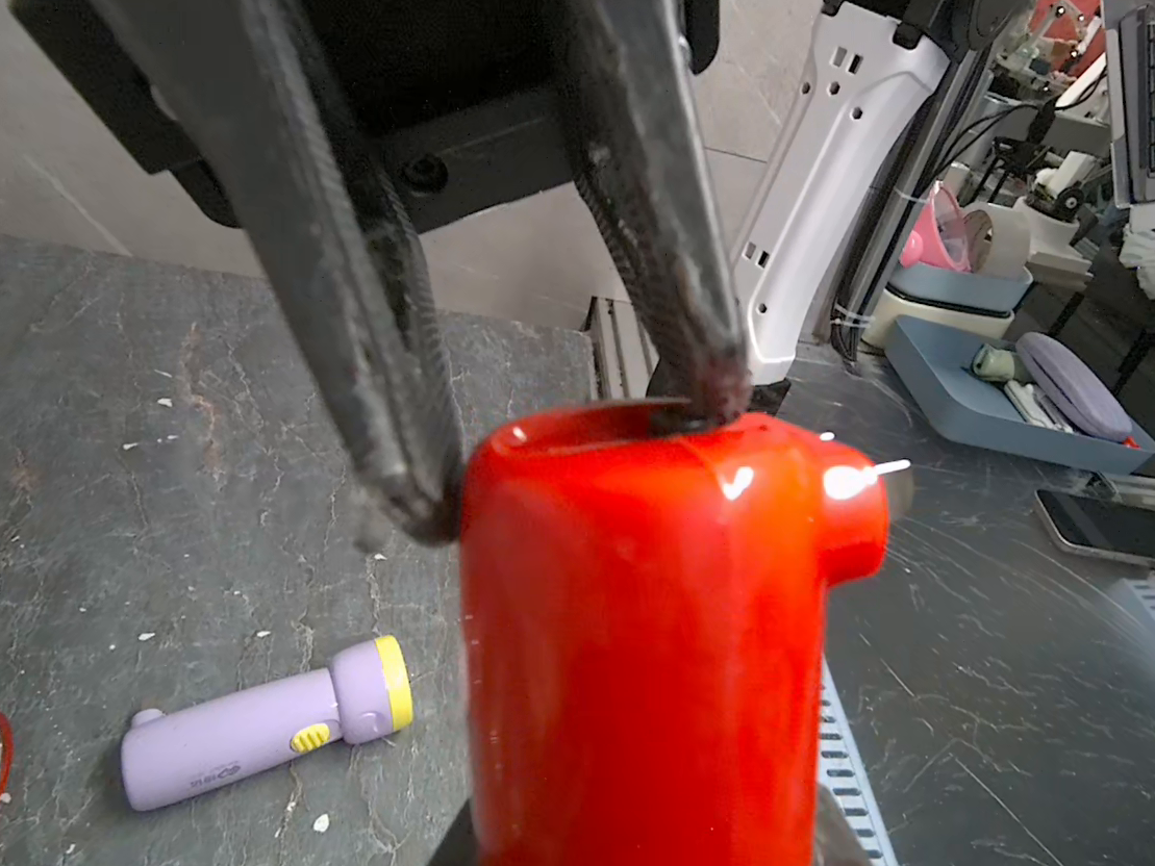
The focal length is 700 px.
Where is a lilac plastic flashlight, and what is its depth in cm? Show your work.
Position in the image: (184, 753)
Endpoints: (252, 688), (276, 765)
Apparent size = sqrt((276 - 252)^2 + (765 - 688)^2) = 81 px
Real size ≈ 3.6 cm
Depth = focal length * real size / apparent size = 700 * 3.6 / 81 = 31.1 cm
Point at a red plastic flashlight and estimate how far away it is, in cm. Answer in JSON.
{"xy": [657, 558], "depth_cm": 5.7}
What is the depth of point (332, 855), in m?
0.325
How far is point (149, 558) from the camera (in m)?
0.413
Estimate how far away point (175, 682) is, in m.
0.364
